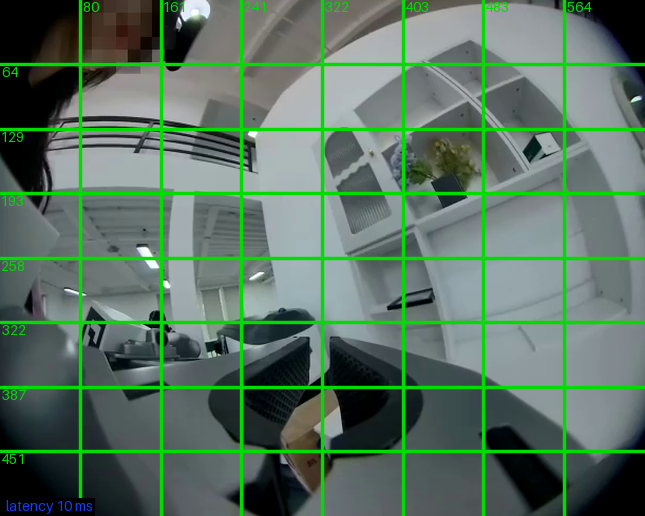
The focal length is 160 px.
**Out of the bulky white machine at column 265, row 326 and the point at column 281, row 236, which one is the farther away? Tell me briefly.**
The point at column 281, row 236 is further.

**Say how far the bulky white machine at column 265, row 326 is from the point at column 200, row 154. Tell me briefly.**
I'd say 93.5 inches.

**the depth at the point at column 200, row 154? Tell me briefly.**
Maybe 64.1 inches.

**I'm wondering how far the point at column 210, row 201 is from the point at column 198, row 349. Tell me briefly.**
Around 64.3 inches, point to point.

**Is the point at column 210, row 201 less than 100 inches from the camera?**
yep

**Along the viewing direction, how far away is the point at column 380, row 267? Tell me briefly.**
It's roughly 31.6 inches from the lens.

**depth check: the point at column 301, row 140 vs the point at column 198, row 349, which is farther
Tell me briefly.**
That's the point at column 301, row 140.

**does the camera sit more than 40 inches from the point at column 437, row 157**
nope

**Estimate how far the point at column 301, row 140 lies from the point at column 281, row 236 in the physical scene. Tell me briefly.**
~37.7 inches

